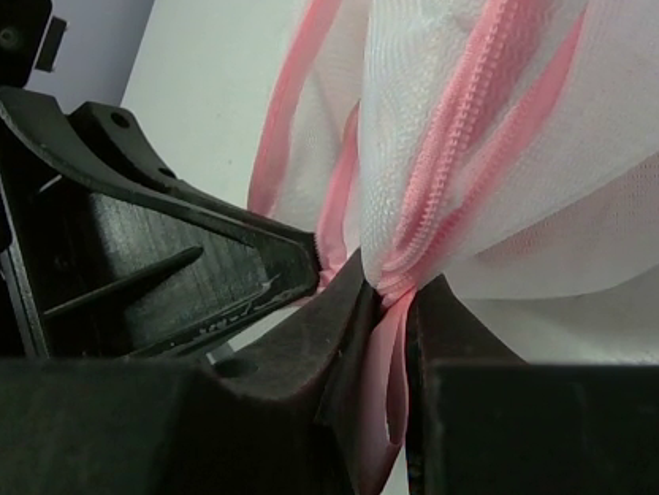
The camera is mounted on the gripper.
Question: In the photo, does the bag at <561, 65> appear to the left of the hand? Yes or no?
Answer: No.

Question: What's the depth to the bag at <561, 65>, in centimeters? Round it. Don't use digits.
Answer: Eleven centimetres.

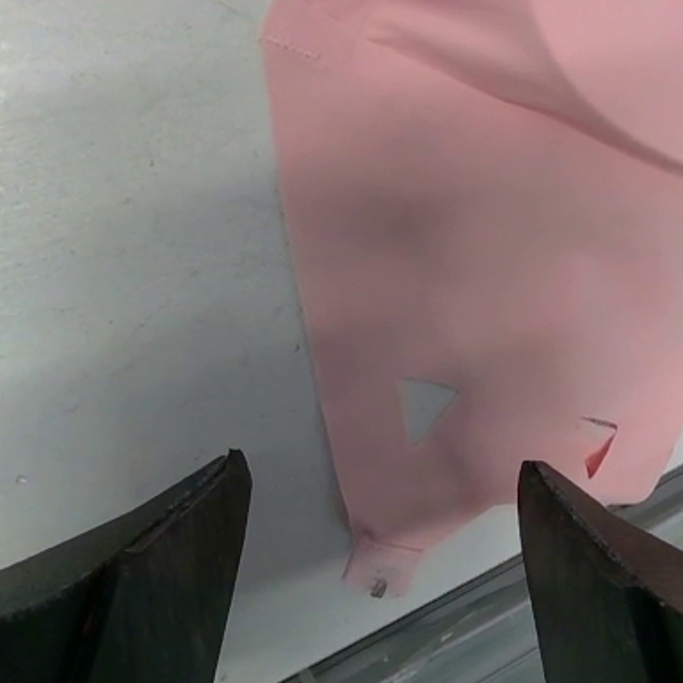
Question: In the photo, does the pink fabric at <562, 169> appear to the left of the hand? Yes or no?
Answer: No.

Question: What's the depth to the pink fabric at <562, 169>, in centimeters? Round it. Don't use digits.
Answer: Eighteen centimetres.

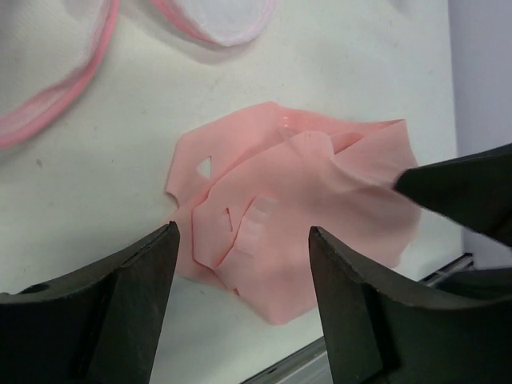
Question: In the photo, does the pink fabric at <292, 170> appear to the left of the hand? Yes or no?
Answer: No.

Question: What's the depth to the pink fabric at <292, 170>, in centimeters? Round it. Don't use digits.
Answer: Twenty-three centimetres.

